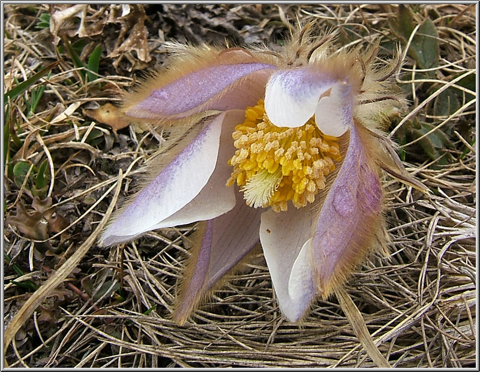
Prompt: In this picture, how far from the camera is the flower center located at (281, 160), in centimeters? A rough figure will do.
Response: 12 centimeters

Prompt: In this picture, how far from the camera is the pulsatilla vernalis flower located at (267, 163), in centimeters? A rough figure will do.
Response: 12 centimeters

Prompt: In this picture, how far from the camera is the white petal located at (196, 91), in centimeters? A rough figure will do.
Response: 12 centimeters

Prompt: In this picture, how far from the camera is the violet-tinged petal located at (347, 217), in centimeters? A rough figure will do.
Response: 11 centimeters

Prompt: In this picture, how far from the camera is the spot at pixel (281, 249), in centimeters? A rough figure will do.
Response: 12 centimeters

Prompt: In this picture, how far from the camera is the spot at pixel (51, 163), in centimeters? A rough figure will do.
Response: 15 centimeters

